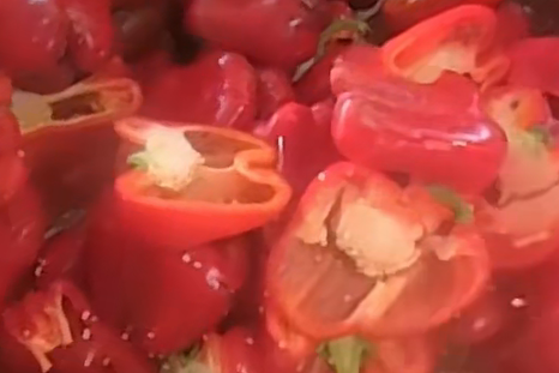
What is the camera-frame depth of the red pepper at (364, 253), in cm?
45.1
